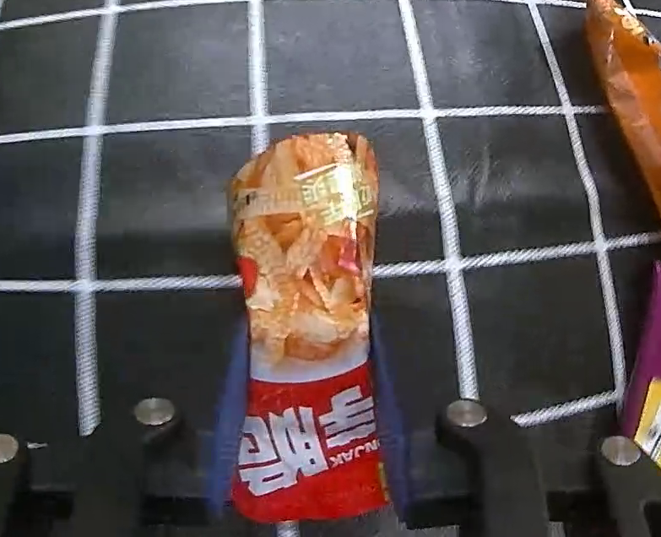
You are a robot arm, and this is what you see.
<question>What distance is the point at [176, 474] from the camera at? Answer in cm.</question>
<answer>Around 7.2 cm.</answer>
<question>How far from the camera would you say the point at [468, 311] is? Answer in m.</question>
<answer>Around 0.148 m.</answer>
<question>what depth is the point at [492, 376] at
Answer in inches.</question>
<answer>Around 5.7 in.</answer>
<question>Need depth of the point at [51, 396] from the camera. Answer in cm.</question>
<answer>Around 13.3 cm.</answer>
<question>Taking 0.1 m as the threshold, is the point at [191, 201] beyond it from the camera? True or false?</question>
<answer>True.</answer>
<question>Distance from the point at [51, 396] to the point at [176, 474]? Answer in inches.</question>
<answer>Around 3.3 in.</answer>
